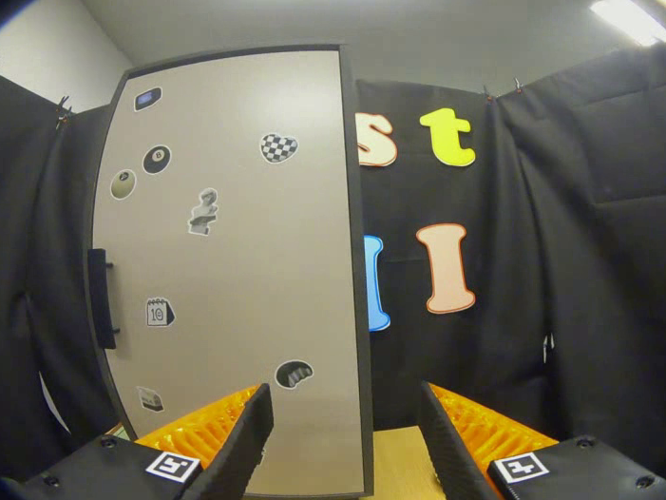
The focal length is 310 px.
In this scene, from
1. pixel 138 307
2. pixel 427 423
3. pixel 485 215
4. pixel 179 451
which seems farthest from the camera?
pixel 485 215

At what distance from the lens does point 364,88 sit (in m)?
1.165

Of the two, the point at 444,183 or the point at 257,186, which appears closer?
the point at 257,186

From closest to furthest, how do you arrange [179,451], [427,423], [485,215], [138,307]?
[179,451] → [427,423] → [138,307] → [485,215]

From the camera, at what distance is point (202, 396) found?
1.101ft

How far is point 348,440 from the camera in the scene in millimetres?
350

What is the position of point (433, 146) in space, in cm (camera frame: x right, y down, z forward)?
(39.8, -47.4, 111.0)

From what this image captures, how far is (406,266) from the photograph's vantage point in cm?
103.7

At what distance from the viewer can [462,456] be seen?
71 mm

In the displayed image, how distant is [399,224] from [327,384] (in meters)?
0.807

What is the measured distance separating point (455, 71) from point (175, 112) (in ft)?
4.346

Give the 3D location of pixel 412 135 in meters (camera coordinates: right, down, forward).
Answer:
(0.319, -0.533, 1.128)

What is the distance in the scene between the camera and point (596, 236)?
59.0cm

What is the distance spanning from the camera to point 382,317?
3.270 ft

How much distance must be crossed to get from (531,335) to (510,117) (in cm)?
85.7

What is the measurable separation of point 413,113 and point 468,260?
2.410ft

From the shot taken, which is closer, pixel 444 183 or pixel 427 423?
pixel 427 423

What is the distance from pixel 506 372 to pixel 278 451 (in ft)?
2.507

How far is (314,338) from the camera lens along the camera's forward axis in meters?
0.355

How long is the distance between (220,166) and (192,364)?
0.291 m

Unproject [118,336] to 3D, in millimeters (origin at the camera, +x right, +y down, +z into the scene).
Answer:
(-301, 131, 329)

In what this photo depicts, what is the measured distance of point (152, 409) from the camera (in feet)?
1.067

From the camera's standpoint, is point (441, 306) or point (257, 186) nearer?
point (257, 186)
